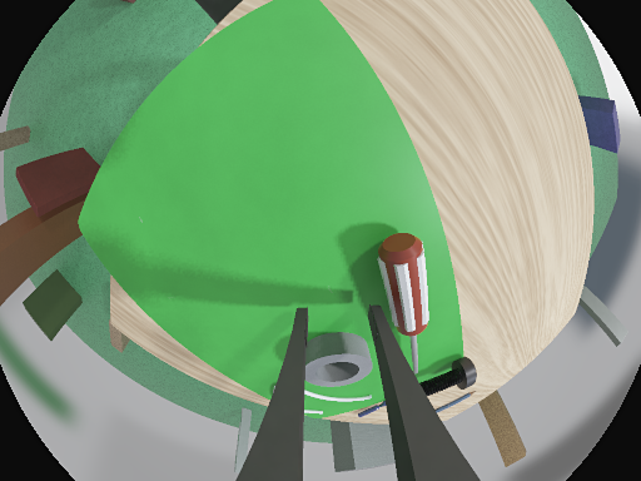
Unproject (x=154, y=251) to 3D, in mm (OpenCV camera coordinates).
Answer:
(-103, 7, 104)

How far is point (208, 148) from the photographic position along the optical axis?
0.083m

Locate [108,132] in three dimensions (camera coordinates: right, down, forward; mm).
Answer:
(-1314, -671, 722)

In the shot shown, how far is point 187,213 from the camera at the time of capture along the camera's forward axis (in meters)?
0.096

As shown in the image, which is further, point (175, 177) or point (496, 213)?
point (496, 213)

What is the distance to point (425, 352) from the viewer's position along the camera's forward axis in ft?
0.544

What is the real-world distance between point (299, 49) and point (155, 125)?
0.078 m

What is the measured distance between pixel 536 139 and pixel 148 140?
245 mm

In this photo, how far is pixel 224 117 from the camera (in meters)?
0.077

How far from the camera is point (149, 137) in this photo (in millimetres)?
76

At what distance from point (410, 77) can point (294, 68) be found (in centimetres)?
5.4

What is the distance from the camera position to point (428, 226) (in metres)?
0.107

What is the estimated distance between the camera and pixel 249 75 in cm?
7.0

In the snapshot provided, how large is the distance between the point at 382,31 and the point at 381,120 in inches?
1.92

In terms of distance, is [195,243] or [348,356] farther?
[348,356]

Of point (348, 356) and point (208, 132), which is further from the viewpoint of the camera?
point (348, 356)

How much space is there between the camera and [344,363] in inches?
6.07
